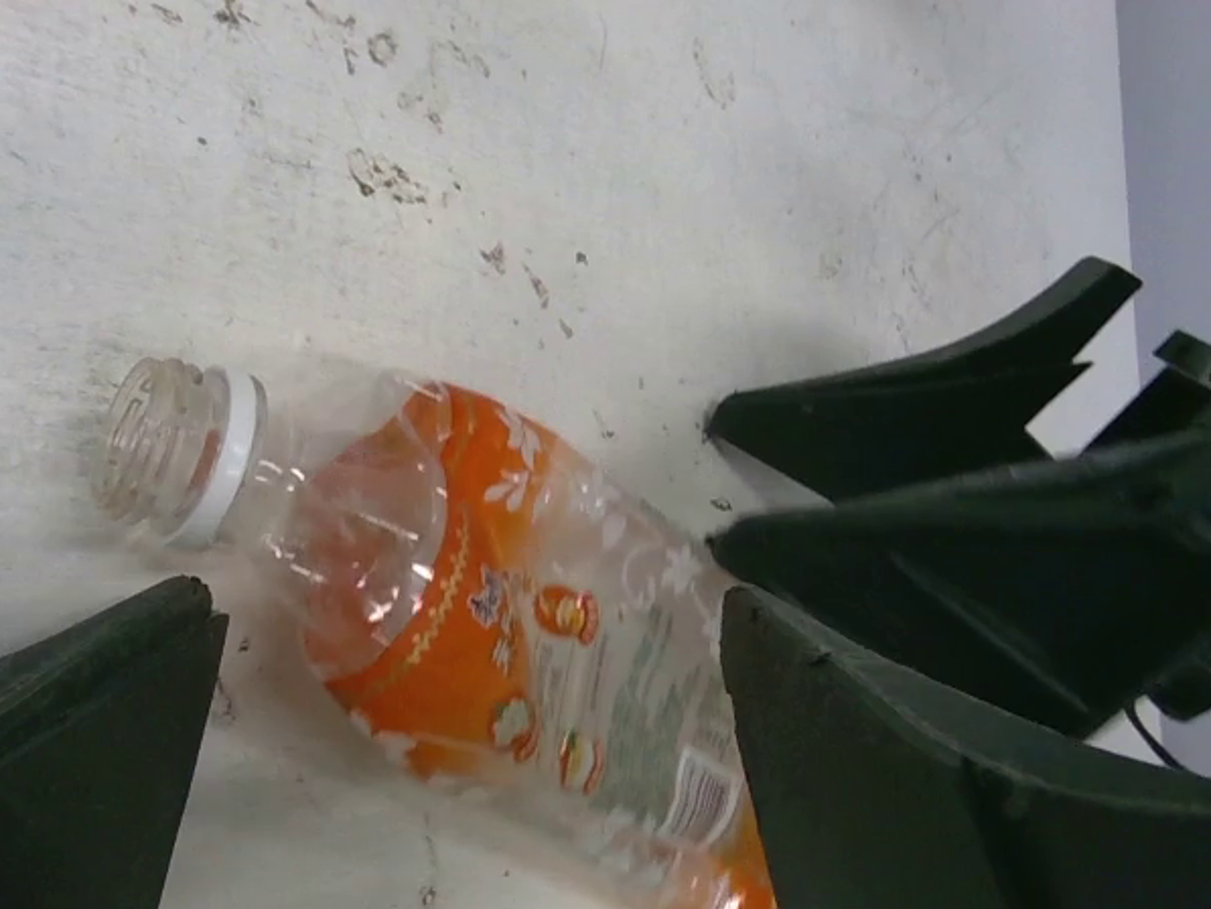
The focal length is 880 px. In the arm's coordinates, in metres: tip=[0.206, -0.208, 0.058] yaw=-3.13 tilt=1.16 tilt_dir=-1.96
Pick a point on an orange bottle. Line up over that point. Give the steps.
Orange bottle: at (502, 597)
Going straight down, the gripper lands at: (464, 597)
Error right in the image ≈ 0.009 m
Error up in the image ≈ 0.000 m
Image right, in the arm's axes = (cos(yaw), sin(yaw)) = (cos(-3.13), sin(-3.13)) = (-1.000, -0.012)
Image up, in the arm's axes = (-sin(yaw), cos(yaw)) = (0.012, -1.000)
Move = error right × image right + error up × image up = 0.009 × (-1.000, -0.012) + 0.000 × (0.012, -1.000) = (-0.009, 0.000) m
New position = tip + move = (0.206, -0.208) + (-0.009, 0.000) = (0.197, -0.208) m
Length of the move = √((-0.009)² + 0.000²) = 0.009 m
Lined up before the move (within 0.02 m)? 0.009 < 0.02, so yes
